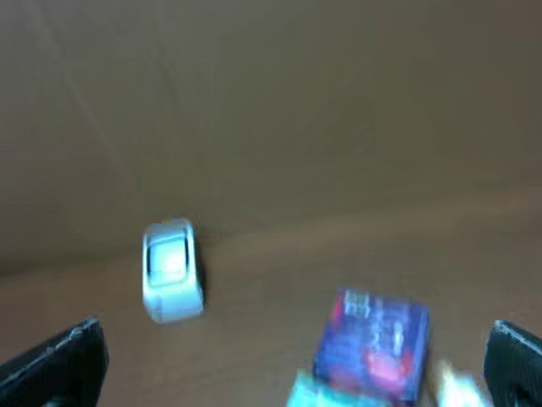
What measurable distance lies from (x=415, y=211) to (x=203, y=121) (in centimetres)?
40.5

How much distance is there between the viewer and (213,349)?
0.595 m

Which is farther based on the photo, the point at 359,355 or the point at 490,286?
the point at 490,286

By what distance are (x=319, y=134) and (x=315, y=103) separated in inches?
2.23

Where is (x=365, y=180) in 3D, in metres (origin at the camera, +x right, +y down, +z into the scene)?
(0.171, -0.042, 0.698)

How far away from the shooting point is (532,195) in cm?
65.8

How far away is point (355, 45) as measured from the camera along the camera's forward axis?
545 mm

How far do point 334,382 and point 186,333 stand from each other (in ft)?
0.859

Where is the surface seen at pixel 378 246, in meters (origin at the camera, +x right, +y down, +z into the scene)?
(0.184, 0.074, 0.661)

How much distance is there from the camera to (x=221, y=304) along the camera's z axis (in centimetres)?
65.4

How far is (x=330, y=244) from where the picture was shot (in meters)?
0.693

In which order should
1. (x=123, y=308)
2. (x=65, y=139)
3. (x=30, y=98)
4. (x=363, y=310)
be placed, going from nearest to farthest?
(x=363, y=310), (x=30, y=98), (x=65, y=139), (x=123, y=308)

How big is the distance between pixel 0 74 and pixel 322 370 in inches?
23.72

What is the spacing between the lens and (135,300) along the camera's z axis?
0.710 meters

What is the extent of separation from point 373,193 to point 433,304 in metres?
0.235

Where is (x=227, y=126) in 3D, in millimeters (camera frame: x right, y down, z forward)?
(-68, -124, 630)

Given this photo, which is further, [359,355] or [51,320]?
[51,320]

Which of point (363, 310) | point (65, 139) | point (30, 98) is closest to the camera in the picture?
point (363, 310)

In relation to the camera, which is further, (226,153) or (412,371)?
(226,153)

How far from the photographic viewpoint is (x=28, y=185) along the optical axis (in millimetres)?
708

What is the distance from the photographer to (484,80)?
0.573m

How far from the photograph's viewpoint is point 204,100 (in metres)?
0.602

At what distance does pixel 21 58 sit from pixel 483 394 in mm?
745
